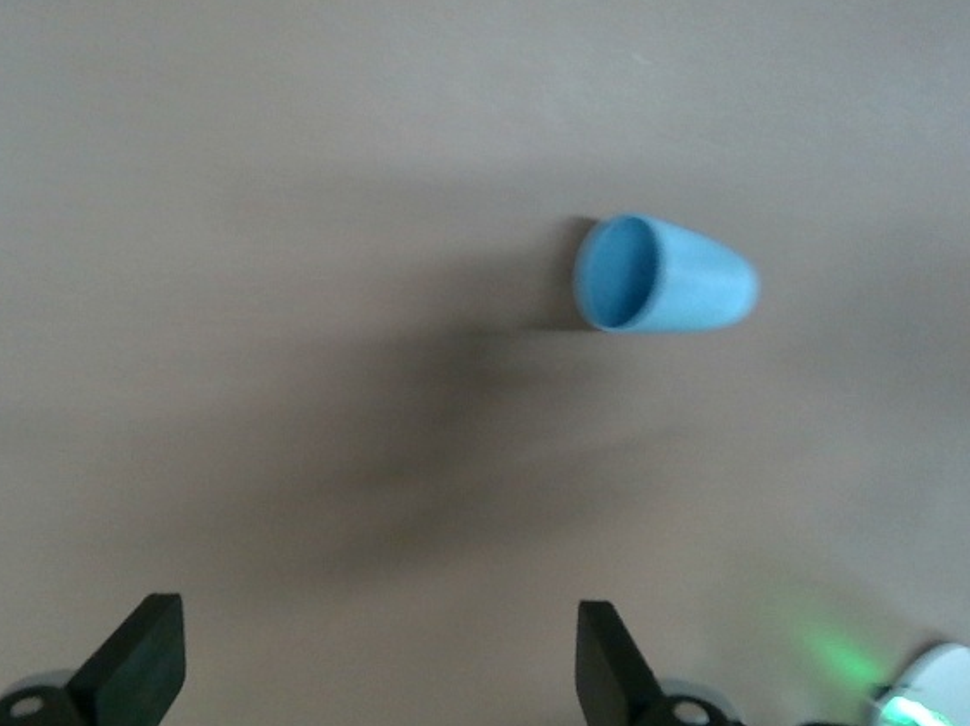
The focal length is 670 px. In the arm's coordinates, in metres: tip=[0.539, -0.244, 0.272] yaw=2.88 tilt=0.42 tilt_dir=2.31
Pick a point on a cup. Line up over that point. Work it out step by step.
Cup: pixel (680, 283)
Going straight down, the gripper lands at: (249, 361)
Offset right in the image ≈ 0.255 m
Offset up in the image ≈ 0.041 m
Image right, in the arm's axes = (cos(yaw), sin(yaw)) = (cos(2.88), sin(2.88)) = (-0.966, 0.259)
Image up, in the arm's axes = (-sin(yaw), cos(yaw)) = (-0.259, -0.966)
Move = offset right × image right + offset up × image up = 0.255 × (-0.966, 0.259) + 0.041 × (-0.259, -0.966) = (-0.257, 0.026) m
Target = tip + move = (0.539, -0.244) + (-0.257, 0.026) = (0.282, -0.218) m
Length of the move = √((-0.257)² + 0.026²) = 0.258 m
Lined up to begin with (within 0.02 m)? 0.258 ≥ 0.02, so no
